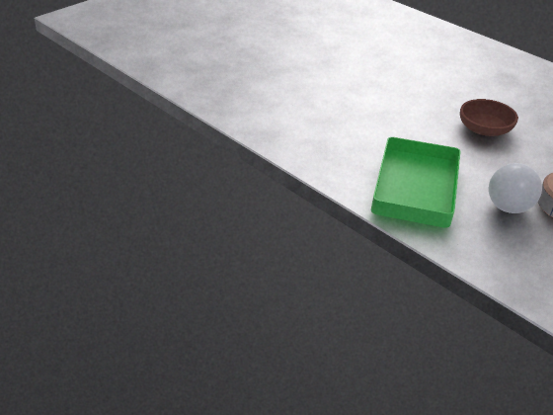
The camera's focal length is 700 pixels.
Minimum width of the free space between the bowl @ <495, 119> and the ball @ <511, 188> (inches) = 5
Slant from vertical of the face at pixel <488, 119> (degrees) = 89
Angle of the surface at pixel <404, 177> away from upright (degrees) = 90
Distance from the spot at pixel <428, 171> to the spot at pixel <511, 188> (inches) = 5
